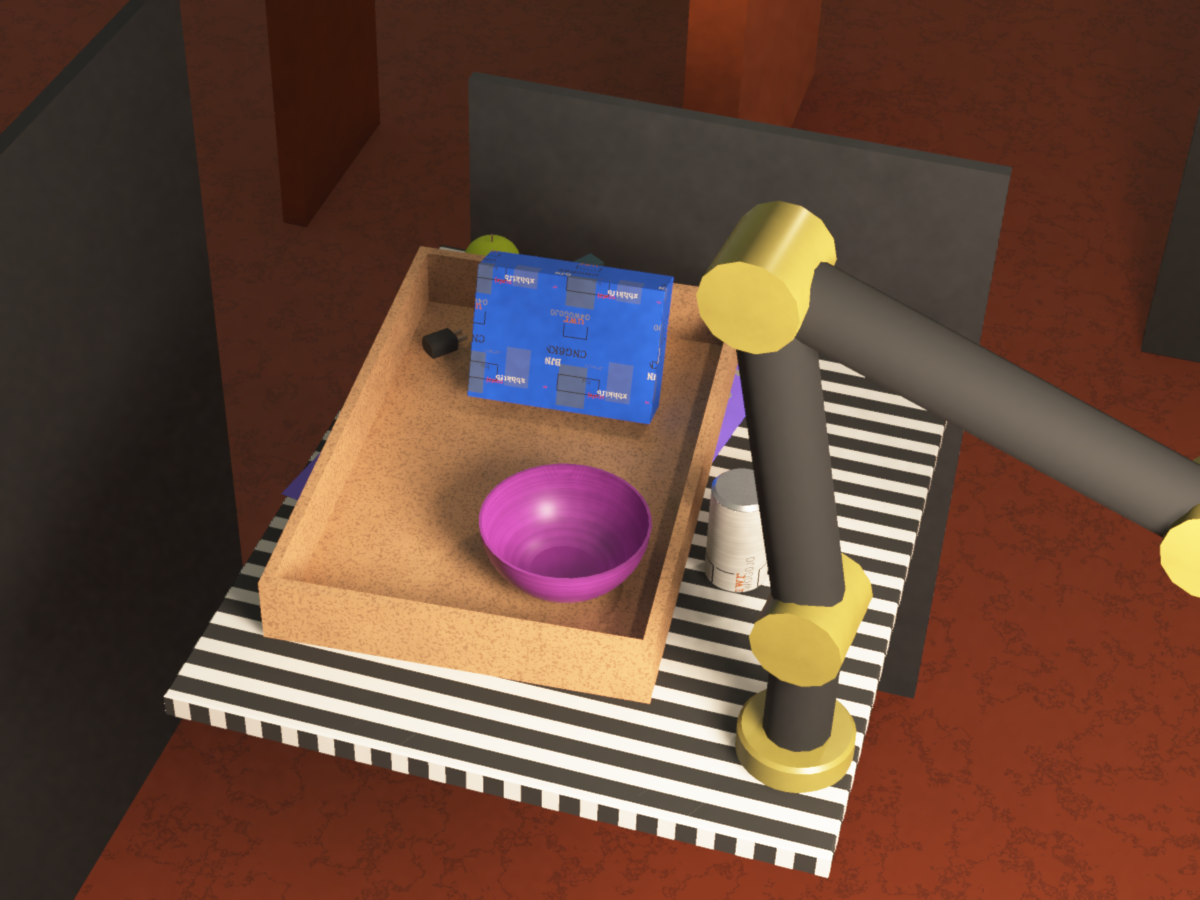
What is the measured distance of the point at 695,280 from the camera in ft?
9.105

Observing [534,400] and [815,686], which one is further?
[534,400]

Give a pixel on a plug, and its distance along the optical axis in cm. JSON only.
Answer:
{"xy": [442, 342], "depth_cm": 248.1}

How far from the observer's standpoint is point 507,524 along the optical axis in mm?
2229

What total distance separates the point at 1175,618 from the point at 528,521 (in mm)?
1442

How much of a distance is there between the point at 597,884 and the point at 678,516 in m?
0.862

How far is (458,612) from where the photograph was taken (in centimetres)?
206.9

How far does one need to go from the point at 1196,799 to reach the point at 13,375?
174.7 centimetres

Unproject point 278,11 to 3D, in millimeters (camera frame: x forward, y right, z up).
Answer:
(3737, -571, 779)

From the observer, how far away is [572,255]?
2.807 metres

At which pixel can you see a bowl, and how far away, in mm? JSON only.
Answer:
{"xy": [565, 531], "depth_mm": 2254}

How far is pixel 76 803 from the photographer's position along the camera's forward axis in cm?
276.4

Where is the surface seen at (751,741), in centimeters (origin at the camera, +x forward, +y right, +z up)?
(200.5, 14.4, -27.8)

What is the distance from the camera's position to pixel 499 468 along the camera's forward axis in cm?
234.4

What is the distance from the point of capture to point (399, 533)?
2.259m

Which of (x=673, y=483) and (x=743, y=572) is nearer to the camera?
(x=743, y=572)

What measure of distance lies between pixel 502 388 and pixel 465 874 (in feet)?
2.659

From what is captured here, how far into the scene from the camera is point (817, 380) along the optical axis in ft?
5.764

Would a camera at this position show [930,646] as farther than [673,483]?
Yes
